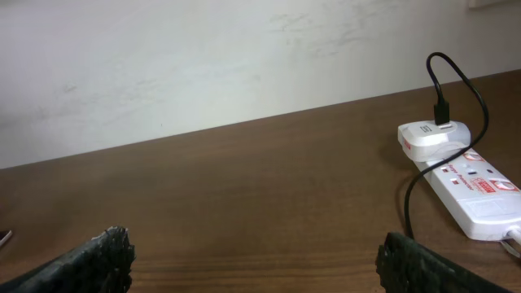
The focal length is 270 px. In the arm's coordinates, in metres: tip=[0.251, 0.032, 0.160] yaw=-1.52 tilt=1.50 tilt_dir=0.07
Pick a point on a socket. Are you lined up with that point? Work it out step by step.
Socket: pixel (476, 187)
Where the gripper would land if lowered vertically: below the image
Error right in the image ≈ 0.197 m
Error up in the image ≈ 0.154 m
Image right, in the arm's axes = (cos(yaw), sin(yaw)) = (cos(-1.52), sin(-1.52)) = (0.051, -0.999)
Image up, in the arm's axes = (-sin(yaw), cos(yaw)) = (0.999, 0.051)
Move = error right · image right + error up · image up = 0.197 · (0.051, -0.999) + 0.154 · (0.999, 0.051) = (0.164, -0.189) m
Goal = tip + move = (0.251, 0.032) + (0.164, -0.189) = (0.415, -0.157) m
Length of the move = √(0.164² + (-0.189)²) = 0.250 m
Lined up (within 0.02 m)? 0.250 ≥ 0.02, so no
